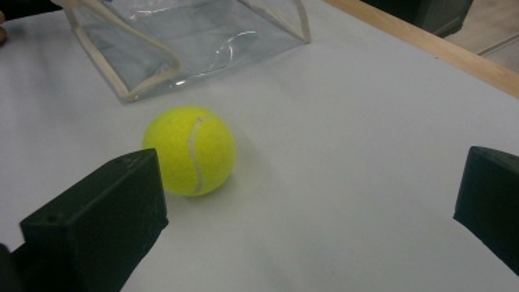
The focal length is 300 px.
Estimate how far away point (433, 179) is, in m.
0.256
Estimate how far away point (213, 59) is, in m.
0.362
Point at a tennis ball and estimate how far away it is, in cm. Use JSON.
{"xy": [187, 134], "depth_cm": 19.3}
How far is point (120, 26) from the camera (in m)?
0.248
